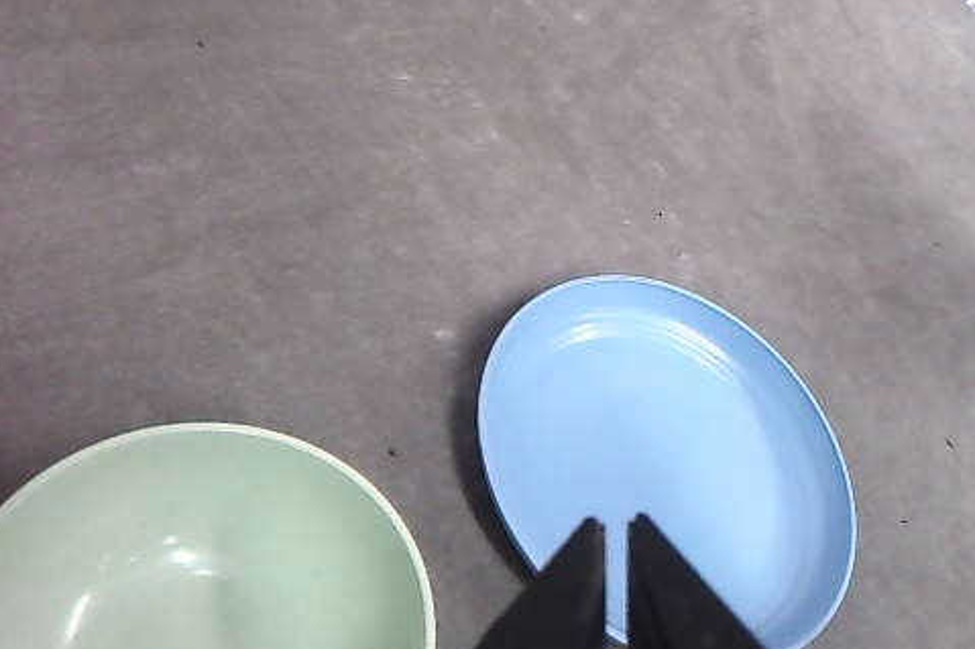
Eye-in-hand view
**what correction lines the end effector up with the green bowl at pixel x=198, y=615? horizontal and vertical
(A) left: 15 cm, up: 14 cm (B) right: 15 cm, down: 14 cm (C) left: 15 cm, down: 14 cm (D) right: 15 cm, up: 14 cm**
(C) left: 15 cm, down: 14 cm

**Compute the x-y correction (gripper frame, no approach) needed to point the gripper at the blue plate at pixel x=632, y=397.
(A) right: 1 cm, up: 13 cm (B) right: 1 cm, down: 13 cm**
(B) right: 1 cm, down: 13 cm

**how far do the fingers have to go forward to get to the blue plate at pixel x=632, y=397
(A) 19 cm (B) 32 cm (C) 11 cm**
(B) 32 cm

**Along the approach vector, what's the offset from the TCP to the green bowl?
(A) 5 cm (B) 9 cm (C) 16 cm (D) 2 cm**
(C) 16 cm

